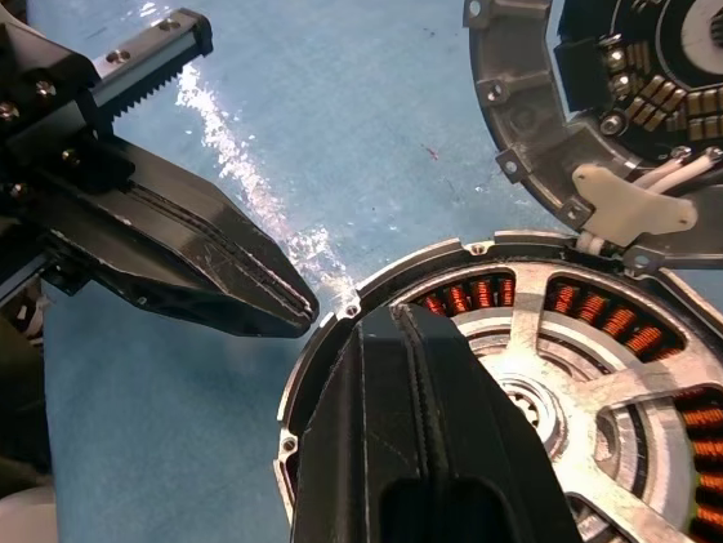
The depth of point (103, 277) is 12.3 centimeters.
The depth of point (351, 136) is 22.6 centimeters.
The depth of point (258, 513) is 13.8 centimeters.
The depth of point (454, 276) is 13.1 centimeters.
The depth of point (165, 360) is 17.6 centimeters.
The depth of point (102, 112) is 13.6 centimeters.
